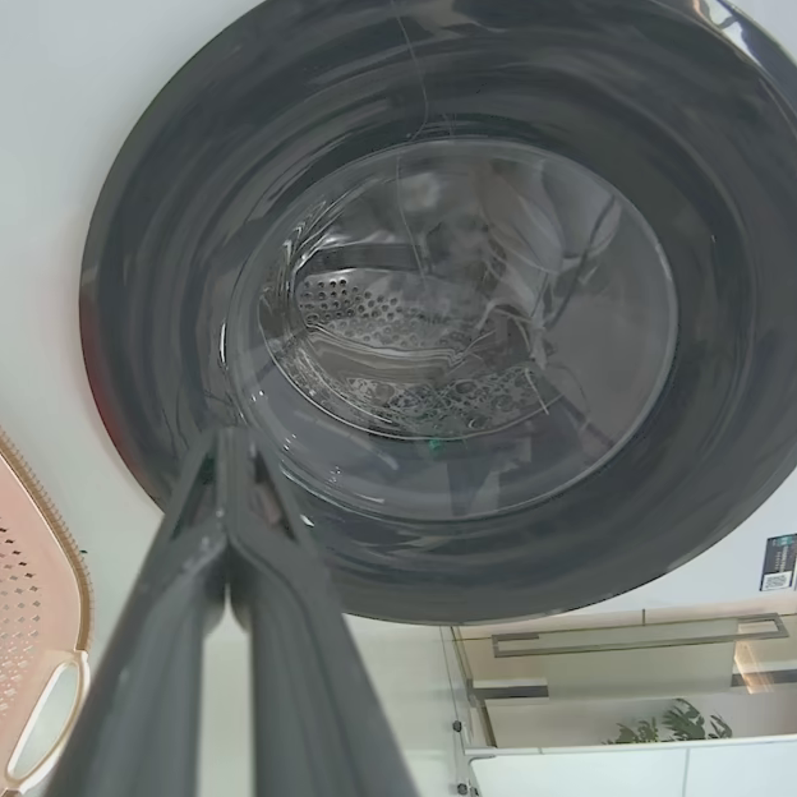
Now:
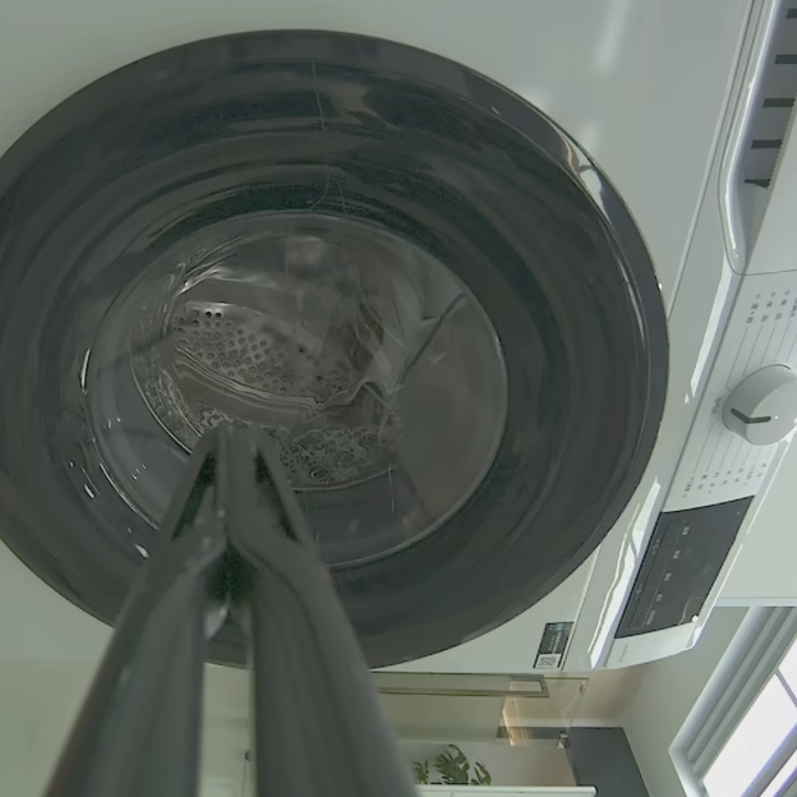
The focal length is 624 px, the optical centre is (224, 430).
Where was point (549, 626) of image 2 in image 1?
[772, 541]
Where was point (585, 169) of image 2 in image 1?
[727, 21]
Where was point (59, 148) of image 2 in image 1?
[164, 147]
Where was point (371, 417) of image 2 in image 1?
[523, 354]
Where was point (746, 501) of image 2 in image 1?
out of view
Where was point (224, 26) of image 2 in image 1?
out of view
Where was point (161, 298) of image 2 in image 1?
[282, 274]
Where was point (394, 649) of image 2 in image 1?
[591, 587]
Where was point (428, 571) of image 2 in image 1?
[617, 497]
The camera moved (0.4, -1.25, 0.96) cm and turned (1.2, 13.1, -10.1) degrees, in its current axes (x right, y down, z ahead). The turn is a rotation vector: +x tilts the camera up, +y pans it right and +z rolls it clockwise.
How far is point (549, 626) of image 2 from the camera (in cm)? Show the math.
In image 1: (772, 541)
Lens distortion: too large to triangulate
Depth by eye ~ 56.8 cm
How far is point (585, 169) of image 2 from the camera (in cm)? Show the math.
In image 1: (727, 21)
Lens distortion: too large to triangulate
Depth by eye ~ 32.8 cm
